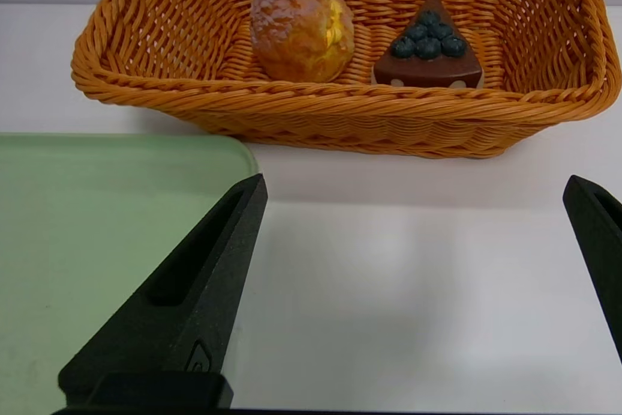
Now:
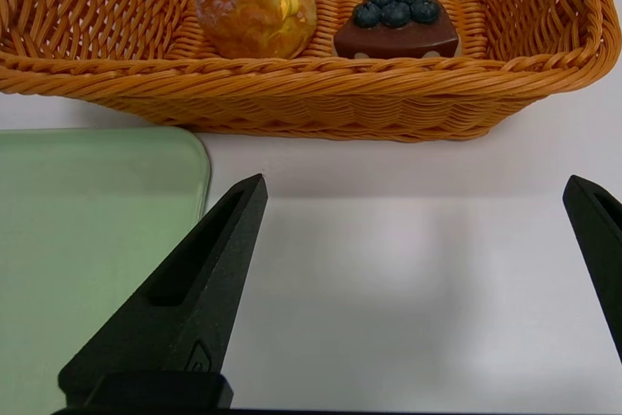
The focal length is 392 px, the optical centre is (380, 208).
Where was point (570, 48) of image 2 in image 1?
[579, 84]
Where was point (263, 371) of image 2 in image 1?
[302, 352]
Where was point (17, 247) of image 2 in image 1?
[87, 236]
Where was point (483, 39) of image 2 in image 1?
[500, 70]
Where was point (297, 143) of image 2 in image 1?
[332, 155]
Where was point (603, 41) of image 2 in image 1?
[606, 79]
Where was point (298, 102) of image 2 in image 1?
[343, 120]
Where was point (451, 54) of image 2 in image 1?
[476, 84]
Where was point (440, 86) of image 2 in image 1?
[468, 112]
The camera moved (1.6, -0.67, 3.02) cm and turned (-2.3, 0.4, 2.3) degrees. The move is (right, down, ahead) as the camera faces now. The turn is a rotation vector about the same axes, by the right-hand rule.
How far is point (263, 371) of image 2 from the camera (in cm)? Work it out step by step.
Same point in image 1: (302, 352)
Lens distortion: small
Corrected for the turn = (302, 352) rotated by (2.3, -0.4, -2.3) degrees = (306, 338)
Disparity in x = 306 − 263 = 43 px
Pixels from centre = 306 − 380 = -74 px
Depth = (focal length × move right − pixels from centre × move ahead) ÷ disparity = (392 × 1.6 − (-74) × 3.02) ÷ 43 = (627.2 − (-223.48)) ÷ 43 = 850.68 ÷ 43 = 19.8 cm
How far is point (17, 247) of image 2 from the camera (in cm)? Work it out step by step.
Same point in image 1: (87, 236)
Lens distortion: small
Corrected for the turn = (87, 236) rotated by (2.3, -0.4, -2.3) degrees = (85, 232)
Disparity in x = 85 − 17 = 68 px
Pixels from centre = 85 − 380 = -295 px
Depth = (focal length × move right − pixels from centre × move ahead) ÷ disparity = (392 × 1.6 − (-295) × 3.02) ÷ 68 = (627.2 − (-890.9)) ÷ 68 = 1518.1 ÷ 68 = 22.3 cm
